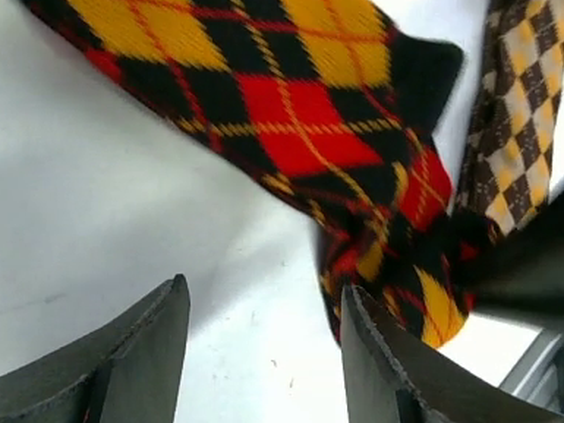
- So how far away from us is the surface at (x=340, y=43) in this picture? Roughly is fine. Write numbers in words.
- Twenty centimetres.
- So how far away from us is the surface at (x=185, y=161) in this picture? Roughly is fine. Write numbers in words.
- Seventeen centimetres.
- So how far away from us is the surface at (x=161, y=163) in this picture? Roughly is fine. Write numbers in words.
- Seventeen centimetres.
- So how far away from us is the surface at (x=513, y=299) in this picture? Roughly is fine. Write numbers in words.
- Twenty centimetres.
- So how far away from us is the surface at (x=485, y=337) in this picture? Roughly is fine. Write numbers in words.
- Thirty-one centimetres.
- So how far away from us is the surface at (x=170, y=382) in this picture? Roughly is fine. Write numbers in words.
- Thirteen centimetres.
